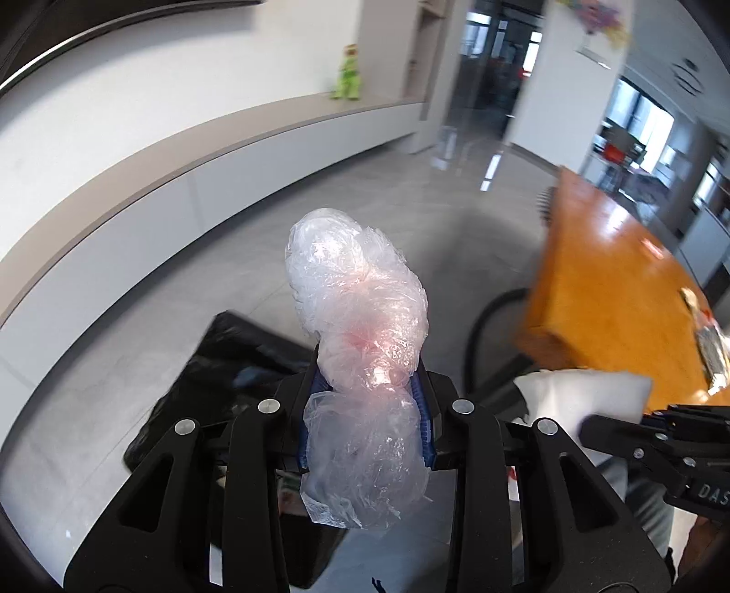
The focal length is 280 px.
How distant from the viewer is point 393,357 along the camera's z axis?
7.8 centimetres

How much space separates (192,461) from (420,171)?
1520mm

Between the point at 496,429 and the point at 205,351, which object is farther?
the point at 205,351

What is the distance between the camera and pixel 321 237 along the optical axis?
0.094 metres

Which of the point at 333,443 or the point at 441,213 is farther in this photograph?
the point at 441,213

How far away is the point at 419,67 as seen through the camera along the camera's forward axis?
3.509ft

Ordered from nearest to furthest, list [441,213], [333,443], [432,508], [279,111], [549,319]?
[333,443], [549,319], [432,508], [279,111], [441,213]

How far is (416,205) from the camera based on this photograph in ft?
3.728

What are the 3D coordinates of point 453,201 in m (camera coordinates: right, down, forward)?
(0.398, -0.428, 1.223)

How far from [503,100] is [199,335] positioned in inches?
190.91

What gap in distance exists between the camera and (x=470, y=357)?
26.97 inches

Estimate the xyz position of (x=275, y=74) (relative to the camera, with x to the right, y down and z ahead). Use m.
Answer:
(-0.328, -0.776, 0.739)

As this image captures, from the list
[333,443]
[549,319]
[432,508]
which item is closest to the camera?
[333,443]

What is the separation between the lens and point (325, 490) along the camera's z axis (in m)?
0.058

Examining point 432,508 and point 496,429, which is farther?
point 432,508

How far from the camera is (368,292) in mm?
88

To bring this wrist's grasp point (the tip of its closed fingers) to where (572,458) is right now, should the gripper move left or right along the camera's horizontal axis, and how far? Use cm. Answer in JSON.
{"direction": "right", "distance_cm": 4.7}

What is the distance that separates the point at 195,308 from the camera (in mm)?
669

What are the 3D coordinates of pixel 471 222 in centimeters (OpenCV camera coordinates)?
(44.1, -30.4, 112.8)

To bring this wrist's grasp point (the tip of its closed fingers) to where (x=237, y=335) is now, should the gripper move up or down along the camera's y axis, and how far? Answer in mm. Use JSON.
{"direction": "down", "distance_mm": 33}

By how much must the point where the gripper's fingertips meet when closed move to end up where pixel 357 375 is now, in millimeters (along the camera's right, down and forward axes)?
(-2, -13, -57)

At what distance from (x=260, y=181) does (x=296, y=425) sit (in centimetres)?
76.7

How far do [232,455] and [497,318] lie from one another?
0.865 meters

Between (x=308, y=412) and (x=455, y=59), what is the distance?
1843 mm

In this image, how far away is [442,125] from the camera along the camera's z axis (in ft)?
5.191

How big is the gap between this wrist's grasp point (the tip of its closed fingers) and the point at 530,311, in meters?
0.180

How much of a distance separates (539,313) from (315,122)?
0.794 m
